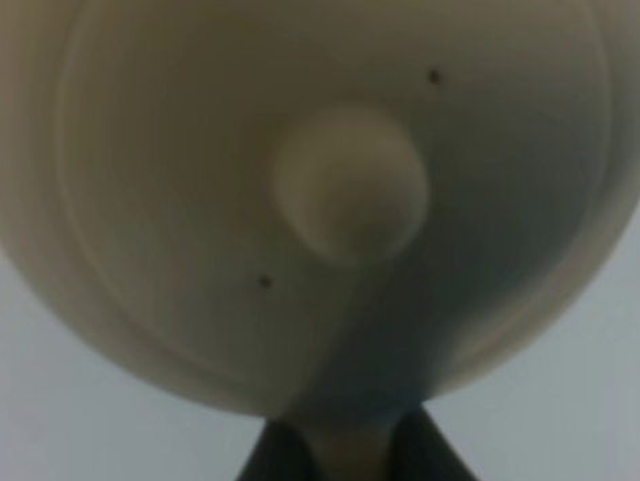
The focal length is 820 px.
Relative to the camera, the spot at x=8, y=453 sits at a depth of 16 in.
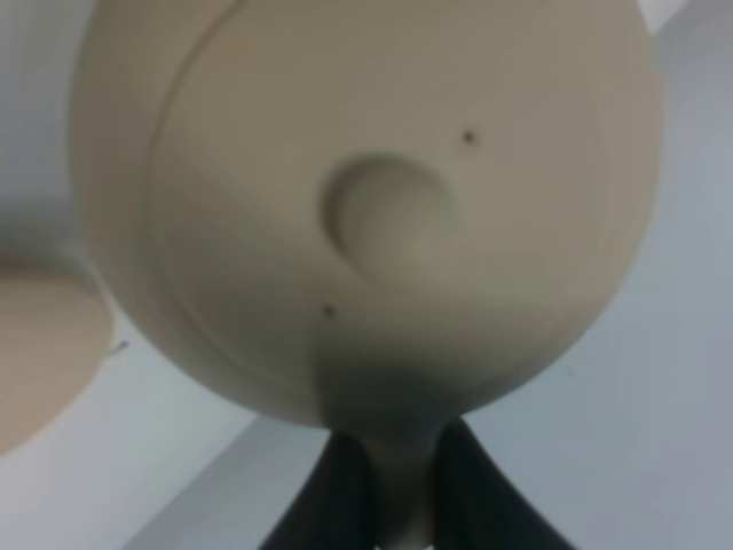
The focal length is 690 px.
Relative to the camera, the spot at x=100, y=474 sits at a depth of 13 in.
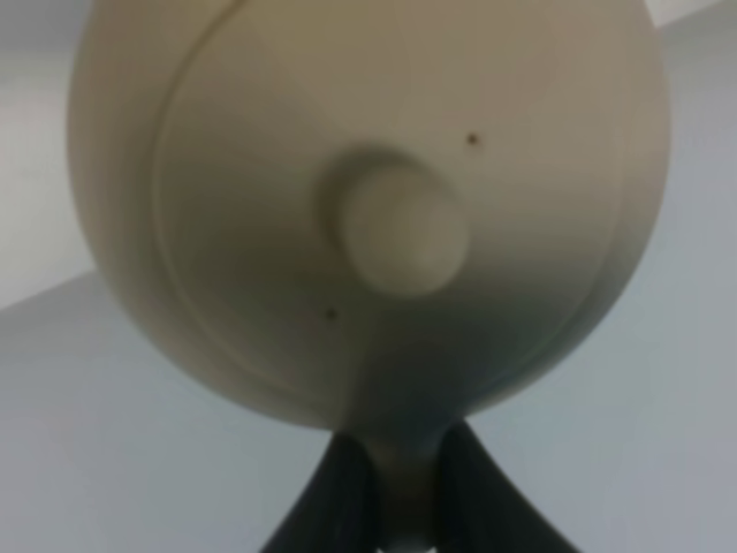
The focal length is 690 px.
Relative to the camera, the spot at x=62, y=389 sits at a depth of 16 in.
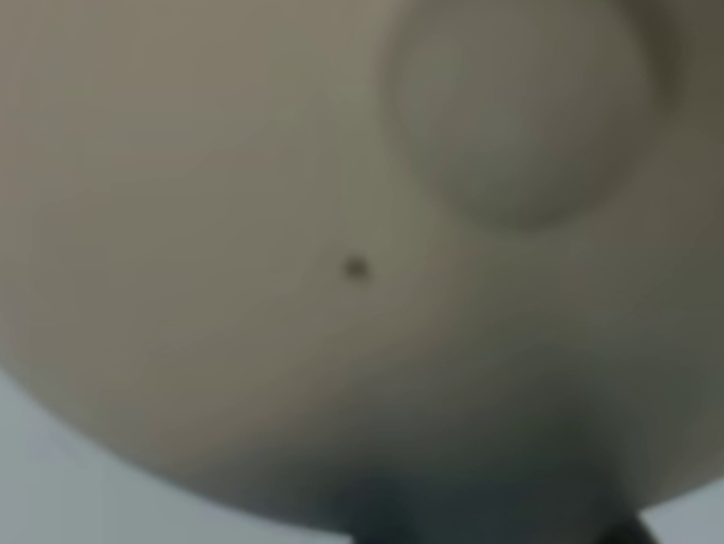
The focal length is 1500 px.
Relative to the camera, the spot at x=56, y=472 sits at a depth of 8 in.
